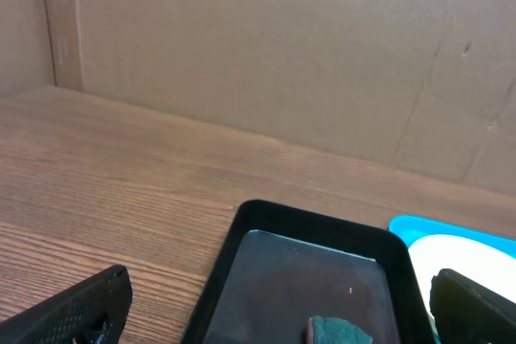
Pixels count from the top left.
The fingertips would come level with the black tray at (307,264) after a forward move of 19.1 centimetres.
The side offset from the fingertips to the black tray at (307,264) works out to 2.8 centimetres right.
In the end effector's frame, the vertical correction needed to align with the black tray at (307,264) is 16.7 centimetres down.
